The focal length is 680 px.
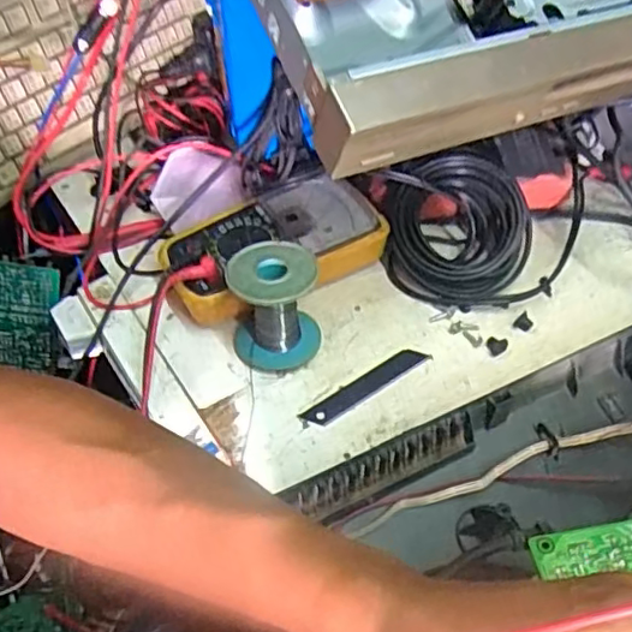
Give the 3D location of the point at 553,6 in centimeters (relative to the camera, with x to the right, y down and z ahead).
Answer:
(14.7, -19.1, 44.3)

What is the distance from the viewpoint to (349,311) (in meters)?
0.514

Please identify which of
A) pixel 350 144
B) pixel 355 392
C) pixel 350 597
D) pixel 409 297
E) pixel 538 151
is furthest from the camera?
pixel 538 151

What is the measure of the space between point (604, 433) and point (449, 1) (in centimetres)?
30.5

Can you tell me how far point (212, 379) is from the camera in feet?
1.571

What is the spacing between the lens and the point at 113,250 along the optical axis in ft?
1.851

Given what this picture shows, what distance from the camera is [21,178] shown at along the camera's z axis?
0.598 m

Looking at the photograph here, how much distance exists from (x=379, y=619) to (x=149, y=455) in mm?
128

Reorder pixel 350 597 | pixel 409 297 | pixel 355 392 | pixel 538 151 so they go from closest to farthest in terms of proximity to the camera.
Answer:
1. pixel 350 597
2. pixel 355 392
3. pixel 409 297
4. pixel 538 151

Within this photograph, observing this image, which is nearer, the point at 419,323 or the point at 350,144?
the point at 350,144

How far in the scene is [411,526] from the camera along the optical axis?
15.66 inches

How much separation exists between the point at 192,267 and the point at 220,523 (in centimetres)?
22.9

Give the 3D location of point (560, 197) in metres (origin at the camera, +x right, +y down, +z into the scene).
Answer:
(0.196, -0.095, 0.566)

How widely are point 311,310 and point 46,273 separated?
1.008 ft

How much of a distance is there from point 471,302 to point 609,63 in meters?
0.176

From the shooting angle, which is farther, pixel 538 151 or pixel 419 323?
pixel 538 151

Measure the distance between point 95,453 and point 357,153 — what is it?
0.218 meters

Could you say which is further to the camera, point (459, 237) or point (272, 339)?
point (459, 237)

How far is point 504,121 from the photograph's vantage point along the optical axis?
0.440 m

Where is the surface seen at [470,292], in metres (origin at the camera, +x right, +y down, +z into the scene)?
(0.114, -0.017, 0.514)

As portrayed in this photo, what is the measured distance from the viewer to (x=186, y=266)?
0.476m

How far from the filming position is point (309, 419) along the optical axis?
0.453 metres

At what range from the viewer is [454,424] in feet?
1.332
